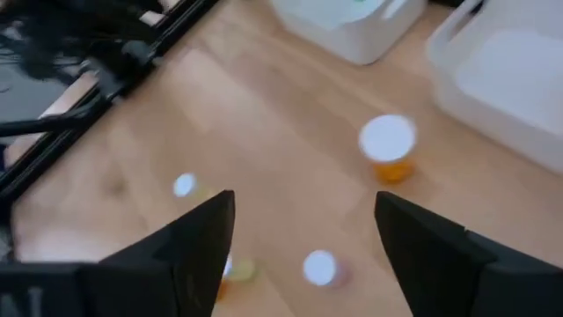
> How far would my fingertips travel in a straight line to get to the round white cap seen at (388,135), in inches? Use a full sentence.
The Euclidean distance from the gripper fingertips to the round white cap seen at (388,135) is 6.4in.
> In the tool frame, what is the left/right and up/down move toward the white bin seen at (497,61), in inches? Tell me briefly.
Move 8.7in right and 1.8in up.
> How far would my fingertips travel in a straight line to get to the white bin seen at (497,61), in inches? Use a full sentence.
The Euclidean distance from the gripper fingertips to the white bin seen at (497,61) is 12.4in.
